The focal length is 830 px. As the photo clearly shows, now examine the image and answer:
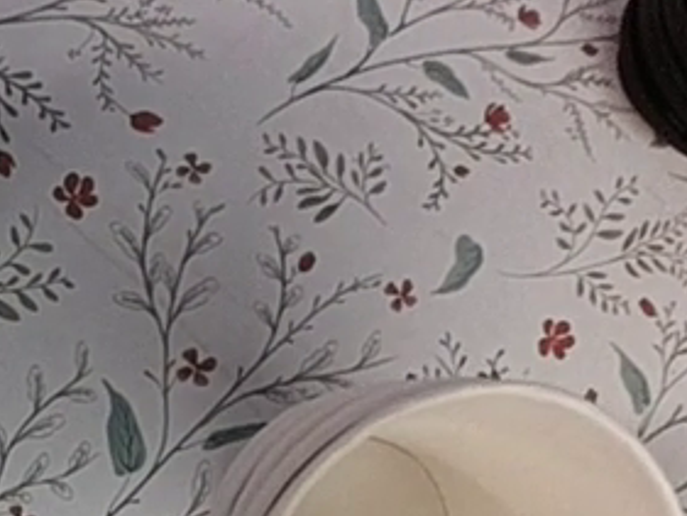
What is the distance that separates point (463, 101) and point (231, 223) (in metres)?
0.111

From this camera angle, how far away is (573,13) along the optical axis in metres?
0.365

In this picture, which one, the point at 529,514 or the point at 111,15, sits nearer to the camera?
the point at 529,514

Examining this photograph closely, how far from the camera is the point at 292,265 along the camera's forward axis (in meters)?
0.315

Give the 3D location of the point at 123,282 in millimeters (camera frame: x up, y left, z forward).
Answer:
(-9, 81, 300)

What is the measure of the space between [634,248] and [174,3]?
0.217 metres

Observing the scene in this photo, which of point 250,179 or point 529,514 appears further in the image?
point 250,179

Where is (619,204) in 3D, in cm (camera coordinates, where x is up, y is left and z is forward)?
(2.5, -12.1, 35.2)

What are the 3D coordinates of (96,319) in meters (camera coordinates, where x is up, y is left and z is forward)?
(-0.022, 0.090, 0.295)

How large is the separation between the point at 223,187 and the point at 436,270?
88mm

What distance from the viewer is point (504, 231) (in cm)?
33.7

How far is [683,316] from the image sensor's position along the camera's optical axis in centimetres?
35.0

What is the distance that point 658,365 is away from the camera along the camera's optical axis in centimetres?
34.3

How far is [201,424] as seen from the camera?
297 millimetres

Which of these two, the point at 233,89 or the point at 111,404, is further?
the point at 233,89

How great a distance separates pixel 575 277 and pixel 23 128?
0.753 feet

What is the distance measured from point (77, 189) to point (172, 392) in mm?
85

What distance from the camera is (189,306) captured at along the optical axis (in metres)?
0.304

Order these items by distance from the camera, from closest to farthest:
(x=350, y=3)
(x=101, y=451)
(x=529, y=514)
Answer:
(x=529, y=514) < (x=101, y=451) < (x=350, y=3)

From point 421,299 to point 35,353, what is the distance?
0.148 m

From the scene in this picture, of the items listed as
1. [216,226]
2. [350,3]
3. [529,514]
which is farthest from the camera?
[350,3]

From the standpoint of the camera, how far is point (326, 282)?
0.317 m

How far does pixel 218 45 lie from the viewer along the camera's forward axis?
12.80 inches
